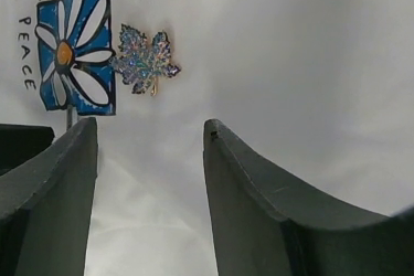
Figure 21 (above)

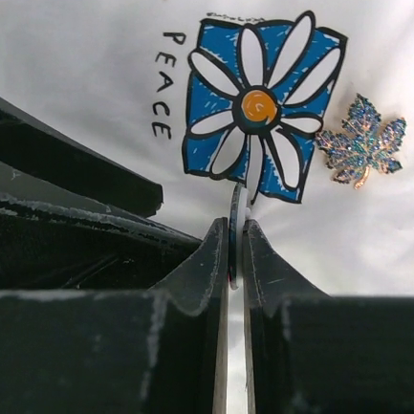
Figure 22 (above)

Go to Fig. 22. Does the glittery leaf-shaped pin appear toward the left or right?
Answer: right
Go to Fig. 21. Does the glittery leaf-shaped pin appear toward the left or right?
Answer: left
